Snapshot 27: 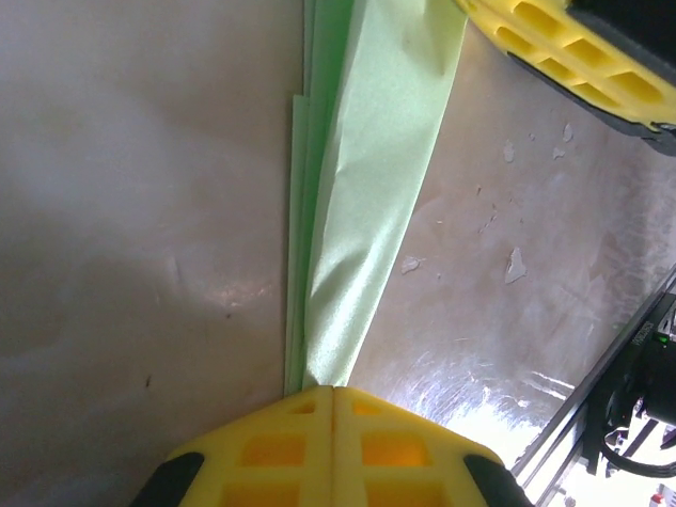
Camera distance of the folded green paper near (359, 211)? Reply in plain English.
The folded green paper near (359, 211) is at a depth of 0.088 meters.
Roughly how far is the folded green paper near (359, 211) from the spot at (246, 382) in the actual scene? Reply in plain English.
The estimated distance from the spot at (246, 382) to the folded green paper near (359, 211) is 0.041 meters.
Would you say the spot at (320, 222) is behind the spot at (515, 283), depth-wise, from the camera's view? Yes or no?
No
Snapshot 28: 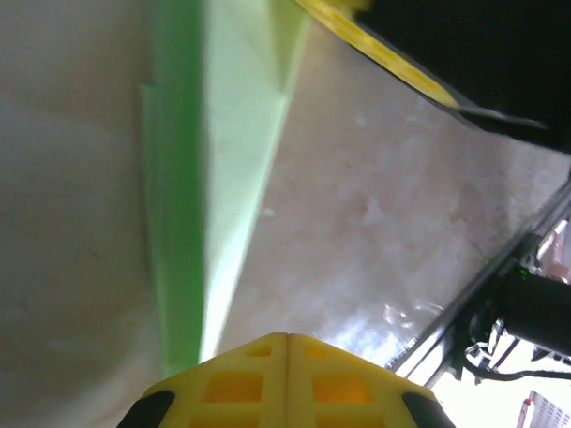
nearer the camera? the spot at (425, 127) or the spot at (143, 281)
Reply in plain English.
Depth-wise, of the spot at (425, 127) and the spot at (143, 281), the nearer is the spot at (143, 281).
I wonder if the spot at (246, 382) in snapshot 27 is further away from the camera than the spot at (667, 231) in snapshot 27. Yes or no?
No
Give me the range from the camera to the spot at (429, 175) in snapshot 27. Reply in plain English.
Seen from the camera, the spot at (429, 175) in snapshot 27 lies at a depth of 0.107 meters.
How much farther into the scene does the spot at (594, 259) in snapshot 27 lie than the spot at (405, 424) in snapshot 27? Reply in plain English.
The range offset of the spot at (594, 259) in snapshot 27 beyond the spot at (405, 424) in snapshot 27 is 0.145 meters.
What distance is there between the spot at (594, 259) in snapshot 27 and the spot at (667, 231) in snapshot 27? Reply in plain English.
The distance of the spot at (594, 259) in snapshot 27 from the spot at (667, 231) in snapshot 27 is about 0.182 meters.
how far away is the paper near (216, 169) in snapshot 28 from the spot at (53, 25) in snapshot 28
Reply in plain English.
As the crow flies, the spot at (53, 25) in snapshot 28 to the paper near (216, 169) in snapshot 28 is 0.047 meters.
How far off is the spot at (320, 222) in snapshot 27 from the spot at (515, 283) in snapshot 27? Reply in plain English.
Measured in 3D, the distance from the spot at (515, 283) in snapshot 27 to the spot at (320, 222) in snapshot 27 is 0.102 meters.
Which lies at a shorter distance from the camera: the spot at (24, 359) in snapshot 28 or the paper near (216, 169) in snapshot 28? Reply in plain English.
Between the spot at (24, 359) in snapshot 28 and the paper near (216, 169) in snapshot 28, the lens is nearest to the spot at (24, 359) in snapshot 28.
